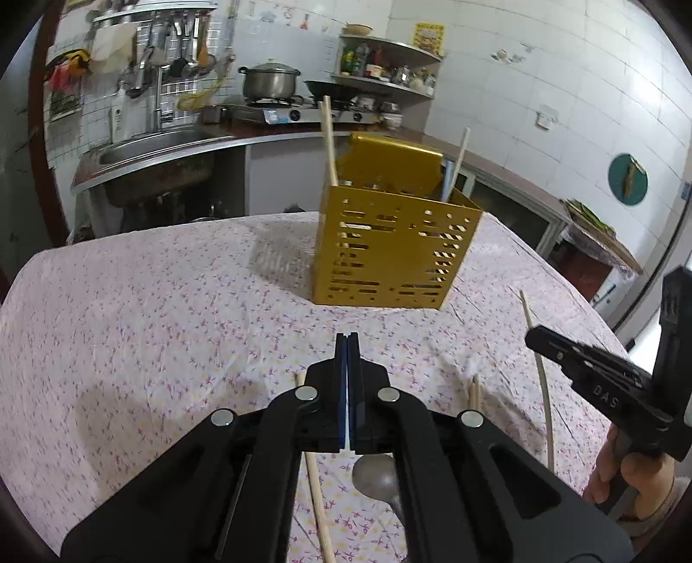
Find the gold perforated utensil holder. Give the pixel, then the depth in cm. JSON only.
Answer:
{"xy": [389, 251], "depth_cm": 25.0}

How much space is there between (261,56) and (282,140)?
2.297 ft

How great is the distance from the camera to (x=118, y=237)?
302 millimetres

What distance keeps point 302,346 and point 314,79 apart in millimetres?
1818

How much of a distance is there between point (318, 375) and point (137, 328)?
22.6 cm

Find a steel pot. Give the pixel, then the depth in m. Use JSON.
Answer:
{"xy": [270, 80], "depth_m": 0.872}

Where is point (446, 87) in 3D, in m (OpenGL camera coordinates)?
(0.731, 1.375, -1.489)

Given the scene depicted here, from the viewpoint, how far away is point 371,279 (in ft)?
0.878

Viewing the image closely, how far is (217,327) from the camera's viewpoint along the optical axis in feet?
0.755

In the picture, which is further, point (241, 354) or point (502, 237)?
point (502, 237)

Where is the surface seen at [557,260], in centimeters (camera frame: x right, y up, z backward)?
(138.9, 10.3, -134.9)

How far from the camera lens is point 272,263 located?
316 millimetres

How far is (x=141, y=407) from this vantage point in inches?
5.87

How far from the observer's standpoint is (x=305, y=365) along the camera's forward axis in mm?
220

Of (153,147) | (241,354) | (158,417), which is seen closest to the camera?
(158,417)

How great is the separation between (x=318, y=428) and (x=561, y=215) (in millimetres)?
1396

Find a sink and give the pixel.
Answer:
(152, 150)

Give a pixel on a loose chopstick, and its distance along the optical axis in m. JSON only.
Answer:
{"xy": [316, 490], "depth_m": 0.141}

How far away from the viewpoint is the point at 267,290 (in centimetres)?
28.3

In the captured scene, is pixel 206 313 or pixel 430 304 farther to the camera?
pixel 430 304

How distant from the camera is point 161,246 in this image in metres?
0.301

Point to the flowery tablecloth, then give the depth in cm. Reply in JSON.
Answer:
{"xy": [152, 325], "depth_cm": 20.9}

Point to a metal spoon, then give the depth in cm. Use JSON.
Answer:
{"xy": [375, 479], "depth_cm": 15.3}
